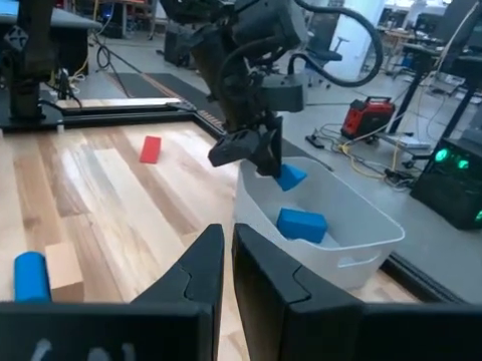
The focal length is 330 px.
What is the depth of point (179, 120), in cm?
79.7
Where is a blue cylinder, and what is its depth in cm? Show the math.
Pixel: (31, 290)
Edges: (14, 276), (47, 276)
Span in pixels = 47 - 14 = 33 px
Physical span: about 3.0 cm
Distance from the camera = focal length * physical span / span in pixels = 330 * 3.0 / 33 = 30.0 cm
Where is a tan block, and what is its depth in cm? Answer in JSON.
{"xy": [63, 266], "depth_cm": 32.0}
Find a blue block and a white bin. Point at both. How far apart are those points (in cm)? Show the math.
Blue block: at (299, 225), depth: about 44.0 cm
White bin: at (365, 235), depth: about 41.8 cm
Offset across the image: about 7.8 cm
Depth offset = 44.0 - 41.8 = 2.2 cm
Straight-line distance = sqrt(offset across the image^2 + depth offset^2) = sqrt(7.8^2 + 2.2^2) = 8.1 cm
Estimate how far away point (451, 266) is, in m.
1.839
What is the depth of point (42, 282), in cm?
30.5
